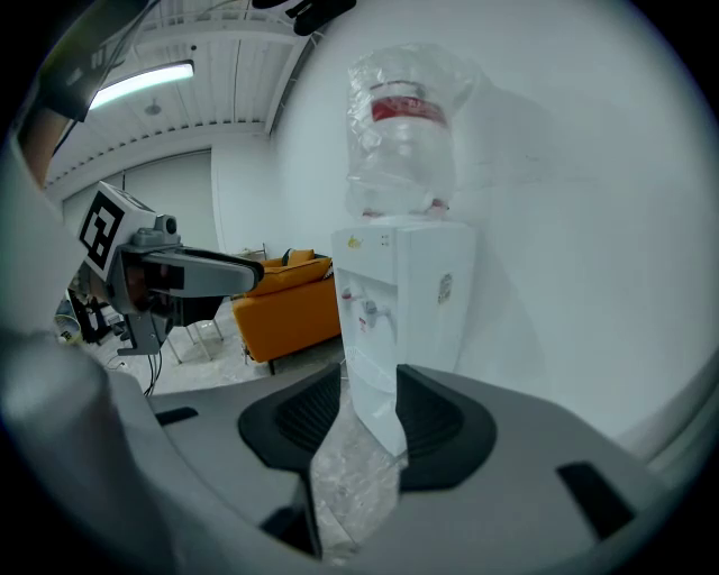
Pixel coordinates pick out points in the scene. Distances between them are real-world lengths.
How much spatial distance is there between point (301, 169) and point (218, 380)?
182.2 centimetres

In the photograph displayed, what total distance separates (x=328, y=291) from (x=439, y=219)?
82.3 cm

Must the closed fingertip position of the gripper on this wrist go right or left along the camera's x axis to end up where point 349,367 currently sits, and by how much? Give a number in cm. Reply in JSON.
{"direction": "left", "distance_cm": 5.2}

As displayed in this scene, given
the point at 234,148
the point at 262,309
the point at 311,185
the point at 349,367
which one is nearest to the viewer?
the point at 349,367

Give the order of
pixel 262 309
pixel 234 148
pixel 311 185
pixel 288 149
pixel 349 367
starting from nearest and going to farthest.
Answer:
pixel 349 367 → pixel 262 309 → pixel 311 185 → pixel 288 149 → pixel 234 148

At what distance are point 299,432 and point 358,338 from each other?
19.16 inches

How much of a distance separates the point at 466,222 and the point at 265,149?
3.407 meters

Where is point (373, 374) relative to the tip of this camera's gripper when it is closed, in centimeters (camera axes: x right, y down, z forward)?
(2.9, 20.2, 34.1)

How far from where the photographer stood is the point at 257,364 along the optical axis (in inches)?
40.56

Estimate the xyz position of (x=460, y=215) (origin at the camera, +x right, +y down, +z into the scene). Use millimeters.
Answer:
(268, -198, 429)

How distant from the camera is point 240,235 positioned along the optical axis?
7.558 feet

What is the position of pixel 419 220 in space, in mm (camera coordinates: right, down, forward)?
(108, -128, 321)

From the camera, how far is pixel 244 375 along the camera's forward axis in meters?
0.917

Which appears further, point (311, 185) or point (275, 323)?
point (311, 185)

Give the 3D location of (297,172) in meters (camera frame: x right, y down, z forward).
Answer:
(-0.680, -1.116, 1.445)

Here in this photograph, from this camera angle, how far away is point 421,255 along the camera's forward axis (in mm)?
275

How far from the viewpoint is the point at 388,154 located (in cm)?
29.9

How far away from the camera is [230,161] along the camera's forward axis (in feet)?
6.443

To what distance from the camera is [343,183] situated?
86.6cm

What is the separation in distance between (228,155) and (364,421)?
374.9cm

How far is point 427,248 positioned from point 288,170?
2167 mm

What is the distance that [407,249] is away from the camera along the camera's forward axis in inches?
10.09

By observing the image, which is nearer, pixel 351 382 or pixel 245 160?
pixel 351 382

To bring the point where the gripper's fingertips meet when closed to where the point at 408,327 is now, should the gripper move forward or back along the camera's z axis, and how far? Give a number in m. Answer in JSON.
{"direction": "forward", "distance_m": 0.196}

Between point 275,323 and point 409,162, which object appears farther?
point 275,323

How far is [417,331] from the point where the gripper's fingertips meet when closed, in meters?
0.245

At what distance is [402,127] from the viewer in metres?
0.264
